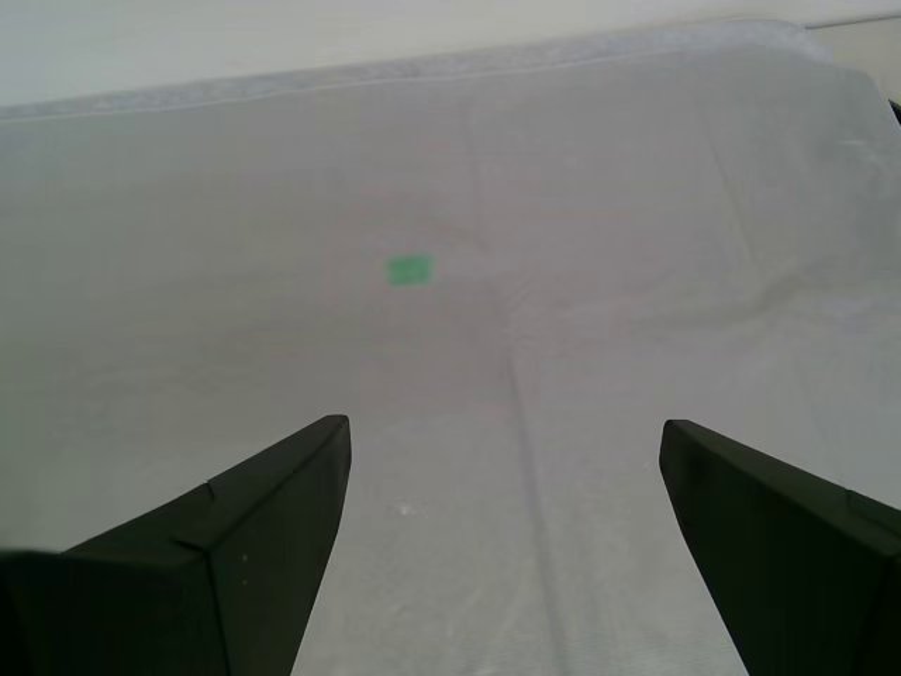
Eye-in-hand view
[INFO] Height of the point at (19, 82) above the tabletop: 2 cm.
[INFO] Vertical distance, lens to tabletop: 31 cm.
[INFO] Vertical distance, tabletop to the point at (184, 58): 2 cm.
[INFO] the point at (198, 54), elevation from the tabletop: 2 cm.
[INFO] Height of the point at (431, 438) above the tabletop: 0 cm.
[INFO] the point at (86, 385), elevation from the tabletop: 0 cm.
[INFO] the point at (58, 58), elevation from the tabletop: 3 cm.
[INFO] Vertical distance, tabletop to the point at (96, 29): 5 cm.
